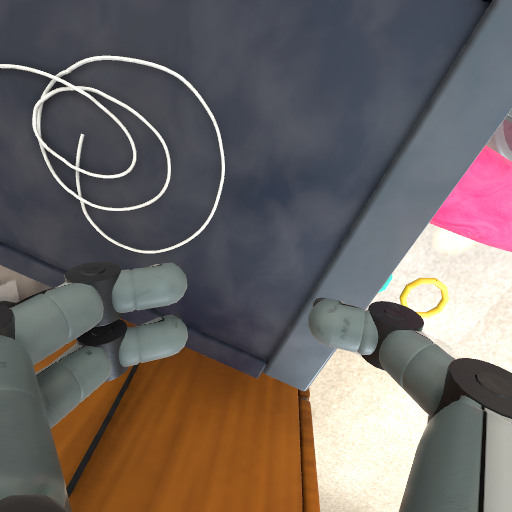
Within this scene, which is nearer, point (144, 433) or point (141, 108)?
point (141, 108)

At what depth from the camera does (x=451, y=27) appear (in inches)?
6.61

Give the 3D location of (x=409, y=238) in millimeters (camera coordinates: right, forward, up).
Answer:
(112, 207, 13)

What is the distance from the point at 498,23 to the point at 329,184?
12.3 centimetres

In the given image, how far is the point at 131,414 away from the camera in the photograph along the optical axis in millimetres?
342

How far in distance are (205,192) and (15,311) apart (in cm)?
16.3

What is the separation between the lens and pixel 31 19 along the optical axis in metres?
0.189

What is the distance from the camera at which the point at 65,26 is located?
0.619 ft

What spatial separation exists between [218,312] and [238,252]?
0.202 ft

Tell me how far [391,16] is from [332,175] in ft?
0.312

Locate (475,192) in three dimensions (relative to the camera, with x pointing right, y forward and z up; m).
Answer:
(0.210, 0.272, 0.061)

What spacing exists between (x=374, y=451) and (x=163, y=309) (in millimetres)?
1276

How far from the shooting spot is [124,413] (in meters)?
0.342

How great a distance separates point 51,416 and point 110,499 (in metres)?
0.271

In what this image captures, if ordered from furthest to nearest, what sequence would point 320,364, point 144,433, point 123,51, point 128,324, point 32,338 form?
point 128,324, point 144,433, point 320,364, point 123,51, point 32,338

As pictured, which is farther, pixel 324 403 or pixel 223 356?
pixel 324 403

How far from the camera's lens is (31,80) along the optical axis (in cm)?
20.3

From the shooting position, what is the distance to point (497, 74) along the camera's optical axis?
0.550 feet

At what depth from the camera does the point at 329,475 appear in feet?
3.998

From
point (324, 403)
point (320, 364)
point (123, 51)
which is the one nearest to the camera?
point (123, 51)

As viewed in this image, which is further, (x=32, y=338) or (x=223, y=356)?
(x=223, y=356)

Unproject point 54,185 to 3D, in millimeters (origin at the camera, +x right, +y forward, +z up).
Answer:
(-163, 229, 57)

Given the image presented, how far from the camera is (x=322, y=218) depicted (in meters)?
0.216
